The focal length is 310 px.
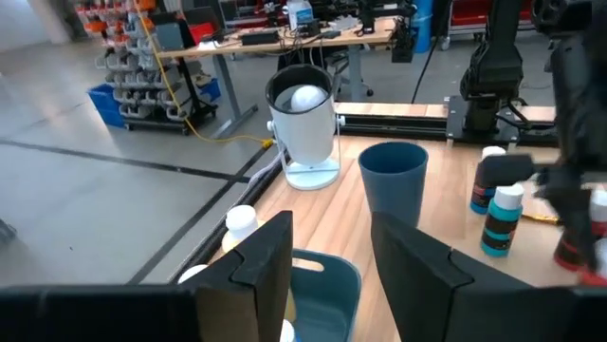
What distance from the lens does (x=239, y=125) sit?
2.898 m

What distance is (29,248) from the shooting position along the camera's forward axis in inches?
72.60

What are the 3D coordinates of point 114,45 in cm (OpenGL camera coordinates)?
(-172.7, 115.6, -273.5)

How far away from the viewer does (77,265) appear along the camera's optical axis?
5.470 feet

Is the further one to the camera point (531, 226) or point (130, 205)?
point (130, 205)

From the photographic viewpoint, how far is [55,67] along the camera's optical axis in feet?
17.093

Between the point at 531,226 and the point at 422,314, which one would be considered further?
the point at 531,226

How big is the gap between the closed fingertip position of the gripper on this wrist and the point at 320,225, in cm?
37.8

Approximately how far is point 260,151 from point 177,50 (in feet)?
3.257

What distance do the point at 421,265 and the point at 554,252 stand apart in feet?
1.370

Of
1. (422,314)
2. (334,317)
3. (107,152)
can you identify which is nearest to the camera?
(422,314)

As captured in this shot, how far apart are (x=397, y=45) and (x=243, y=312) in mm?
2093

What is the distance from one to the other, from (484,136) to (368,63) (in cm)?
342.5

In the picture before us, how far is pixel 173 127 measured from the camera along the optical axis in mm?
2955

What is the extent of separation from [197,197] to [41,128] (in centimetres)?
299.7

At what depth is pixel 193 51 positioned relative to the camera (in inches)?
88.13

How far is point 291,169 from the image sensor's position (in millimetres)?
592

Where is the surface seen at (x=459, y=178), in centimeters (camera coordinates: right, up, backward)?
(26.2, -0.8, -52.1)

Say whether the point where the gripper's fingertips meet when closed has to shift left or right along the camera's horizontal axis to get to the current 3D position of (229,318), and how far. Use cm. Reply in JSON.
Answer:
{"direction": "left", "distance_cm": 2.2}

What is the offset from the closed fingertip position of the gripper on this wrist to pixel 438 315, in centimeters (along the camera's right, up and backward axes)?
(1.7, -1.0, 4.7)

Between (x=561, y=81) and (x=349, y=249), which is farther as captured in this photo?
(x=349, y=249)

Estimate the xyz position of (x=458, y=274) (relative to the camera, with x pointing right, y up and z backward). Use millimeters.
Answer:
(31, -20, -62)

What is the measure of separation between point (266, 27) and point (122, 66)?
53.12 inches

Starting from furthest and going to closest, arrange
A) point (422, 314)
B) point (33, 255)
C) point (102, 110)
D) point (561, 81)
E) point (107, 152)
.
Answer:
point (102, 110), point (107, 152), point (33, 255), point (561, 81), point (422, 314)

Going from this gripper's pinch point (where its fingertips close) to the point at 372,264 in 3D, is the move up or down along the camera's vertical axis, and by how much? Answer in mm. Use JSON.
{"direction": "down", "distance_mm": 101}

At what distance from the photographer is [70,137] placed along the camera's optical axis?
129.05 inches

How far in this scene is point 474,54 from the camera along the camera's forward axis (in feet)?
1.765
